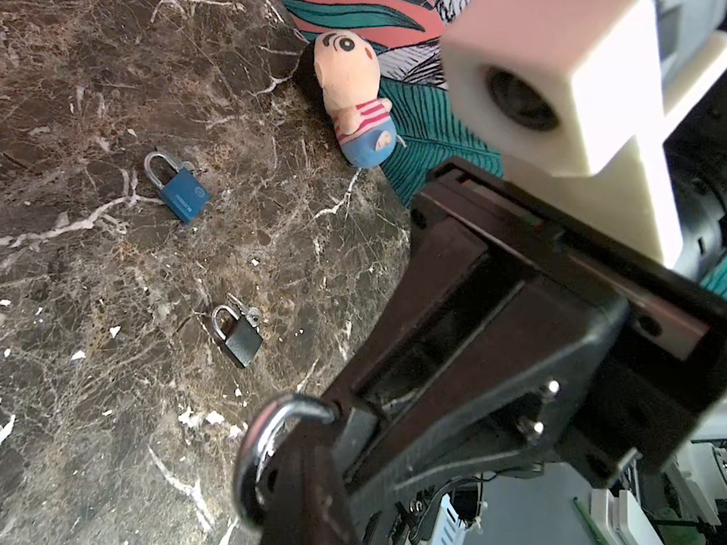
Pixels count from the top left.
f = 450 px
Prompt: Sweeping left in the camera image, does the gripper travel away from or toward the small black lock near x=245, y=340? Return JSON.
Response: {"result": "toward"}

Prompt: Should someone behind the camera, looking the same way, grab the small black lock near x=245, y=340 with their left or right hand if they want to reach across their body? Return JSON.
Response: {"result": "right"}

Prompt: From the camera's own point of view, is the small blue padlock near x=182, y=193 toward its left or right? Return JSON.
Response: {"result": "left"}

